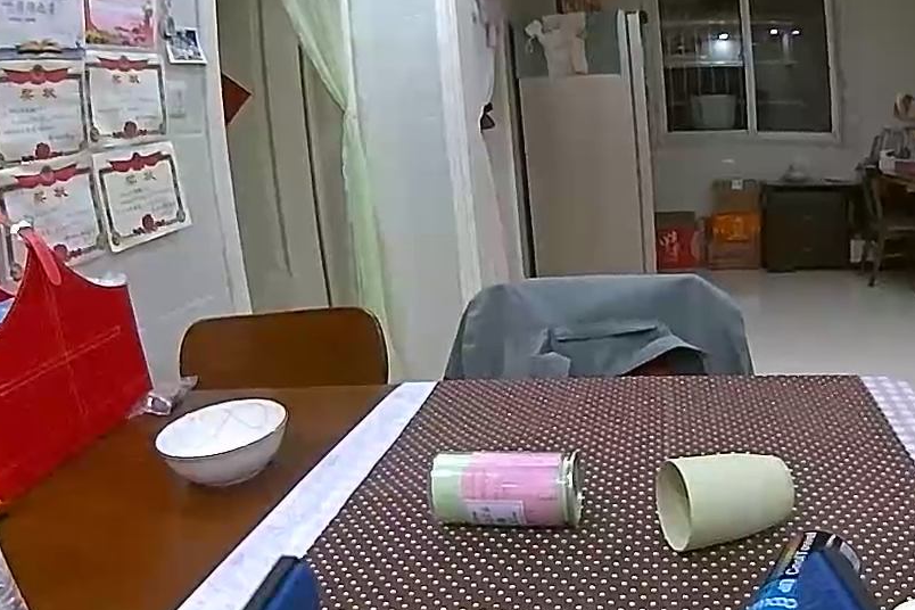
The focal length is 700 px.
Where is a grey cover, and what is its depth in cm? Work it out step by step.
Location: (601, 327)
Edge pixels: (458, 330), (744, 323)
Size in the image = sqrt((744 - 458)^2 + (330 - 323)^2) = 286 px
True size ≈ 49.7 cm
Depth = focal length * true size / size in the image = 700 * 49.7 / 286 = 121.6 cm
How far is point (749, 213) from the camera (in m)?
4.868
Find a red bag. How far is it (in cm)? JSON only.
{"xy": [26, 367], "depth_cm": 76.2}
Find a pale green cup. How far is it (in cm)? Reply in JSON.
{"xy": [723, 500], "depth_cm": 55.0}
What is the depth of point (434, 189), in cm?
249.9
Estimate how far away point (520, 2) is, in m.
3.746
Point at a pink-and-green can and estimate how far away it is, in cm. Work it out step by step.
Location: (507, 488)
Edge pixels: (429, 490), (578, 490)
Size in the image = 578 - 429 = 149 px
True size ≈ 13.4 cm
Depth = focal length * true size / size in the image = 700 * 13.4 / 149 = 63.0 cm
